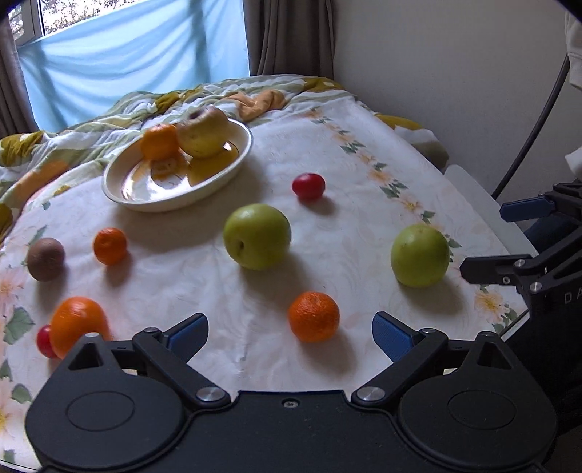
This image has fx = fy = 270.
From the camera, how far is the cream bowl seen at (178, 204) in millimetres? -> Approximately 254 mm.
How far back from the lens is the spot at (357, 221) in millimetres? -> Approximately 264 mm.
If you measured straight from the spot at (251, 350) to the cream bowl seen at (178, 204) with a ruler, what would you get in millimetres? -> Approximately 162 mm.
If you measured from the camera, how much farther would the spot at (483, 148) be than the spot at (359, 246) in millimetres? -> Approximately 373 mm.
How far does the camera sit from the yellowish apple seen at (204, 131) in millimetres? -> Approximately 284 mm.
